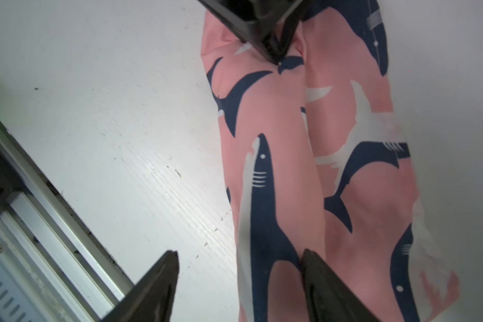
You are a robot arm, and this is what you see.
Q1. In the direction the gripper is pointing, how far off is the cloth near x=364, y=232 in meters?
A1. About 0.061 metres

Q2. what sideways move puts the gripper in line with the cloth near x=364, y=232 in meters?
A2. Right: 0.118 metres

